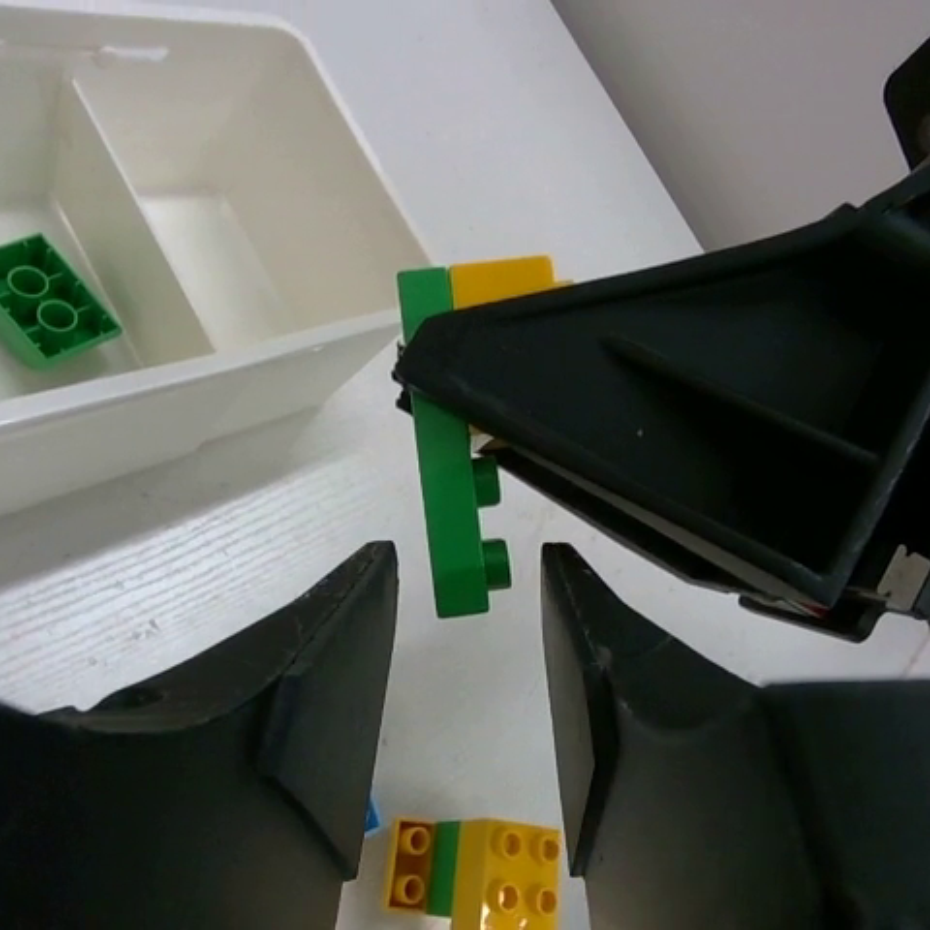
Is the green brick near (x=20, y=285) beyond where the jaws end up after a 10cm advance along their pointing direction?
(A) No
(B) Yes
B
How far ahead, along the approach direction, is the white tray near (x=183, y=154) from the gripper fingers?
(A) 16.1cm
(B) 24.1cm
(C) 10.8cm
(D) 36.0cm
B
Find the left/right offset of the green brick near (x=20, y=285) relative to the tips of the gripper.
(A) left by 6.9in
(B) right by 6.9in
A
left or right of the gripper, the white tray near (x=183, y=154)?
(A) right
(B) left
B
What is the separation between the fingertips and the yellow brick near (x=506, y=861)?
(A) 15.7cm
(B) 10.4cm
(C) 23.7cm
A
